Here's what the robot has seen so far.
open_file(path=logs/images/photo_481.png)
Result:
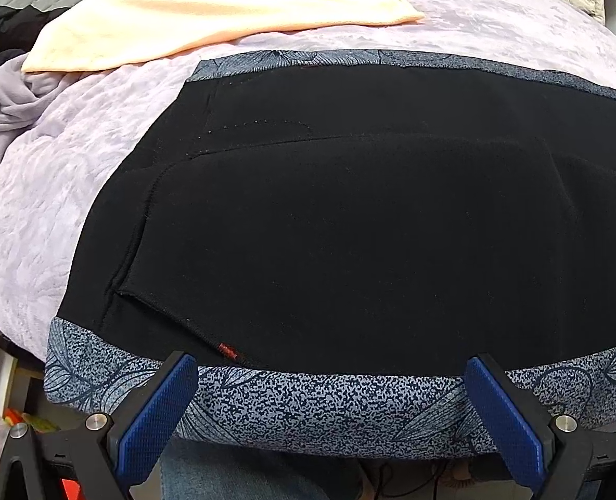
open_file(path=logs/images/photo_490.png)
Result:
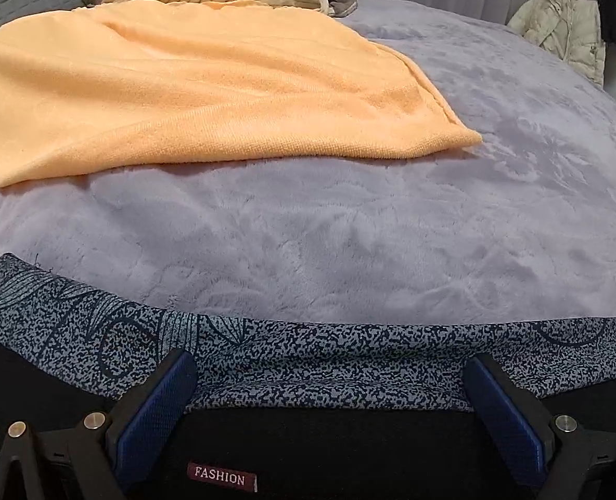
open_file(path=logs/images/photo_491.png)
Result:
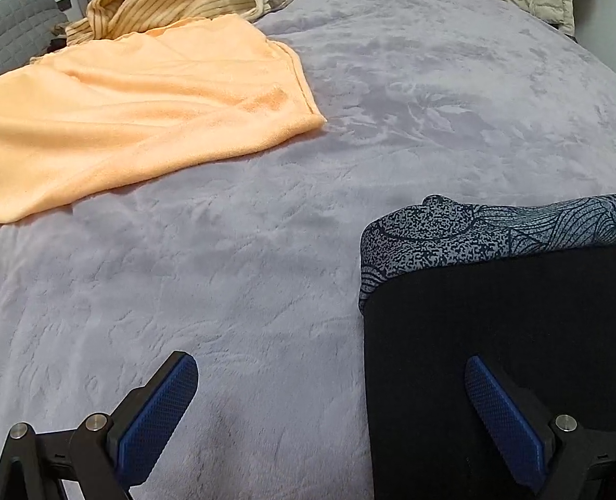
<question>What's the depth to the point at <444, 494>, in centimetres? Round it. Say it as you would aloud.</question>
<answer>Eight centimetres.</answer>
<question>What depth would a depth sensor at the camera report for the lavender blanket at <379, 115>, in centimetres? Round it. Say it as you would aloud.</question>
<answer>Twenty-eight centimetres.</answer>
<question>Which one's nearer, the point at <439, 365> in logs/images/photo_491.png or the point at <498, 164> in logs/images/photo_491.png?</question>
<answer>The point at <439, 365> in logs/images/photo_491.png.</answer>
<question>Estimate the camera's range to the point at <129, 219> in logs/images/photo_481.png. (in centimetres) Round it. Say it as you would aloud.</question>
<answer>Seventeen centimetres.</answer>
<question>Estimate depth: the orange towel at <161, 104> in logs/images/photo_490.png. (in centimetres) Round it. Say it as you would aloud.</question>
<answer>Twenty centimetres.</answer>
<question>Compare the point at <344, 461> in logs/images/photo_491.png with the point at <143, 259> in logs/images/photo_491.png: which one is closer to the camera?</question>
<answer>The point at <344, 461> in logs/images/photo_491.png.</answer>
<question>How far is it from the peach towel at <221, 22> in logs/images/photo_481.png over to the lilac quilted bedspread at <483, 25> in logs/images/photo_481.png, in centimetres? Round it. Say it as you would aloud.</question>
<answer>Forty centimetres.</answer>
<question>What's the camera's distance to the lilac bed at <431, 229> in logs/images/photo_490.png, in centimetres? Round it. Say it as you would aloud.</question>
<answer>Fifteen centimetres.</answer>
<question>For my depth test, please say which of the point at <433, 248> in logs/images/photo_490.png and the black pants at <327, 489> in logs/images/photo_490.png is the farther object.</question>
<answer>The point at <433, 248> in logs/images/photo_490.png.</answer>
